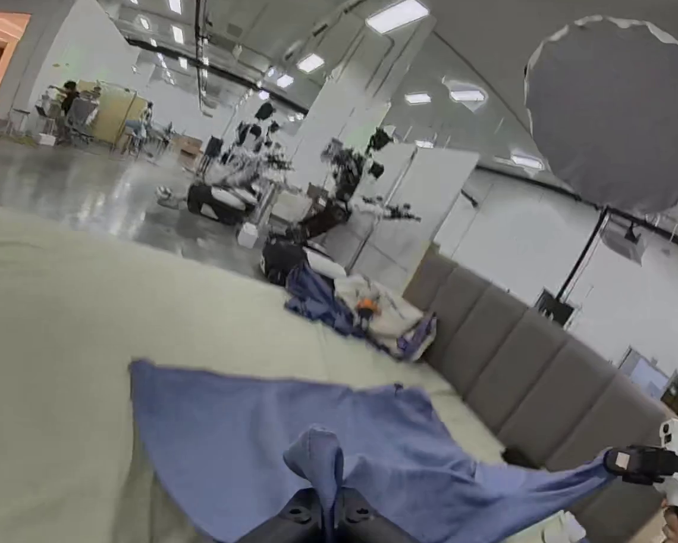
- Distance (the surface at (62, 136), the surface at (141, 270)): 6.28m
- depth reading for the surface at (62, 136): 4.44m
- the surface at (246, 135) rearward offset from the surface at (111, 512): 3.49m
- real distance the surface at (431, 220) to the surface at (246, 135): 2.30m
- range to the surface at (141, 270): 0.70m
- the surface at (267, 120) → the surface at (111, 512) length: 4.53m
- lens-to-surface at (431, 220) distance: 2.93m
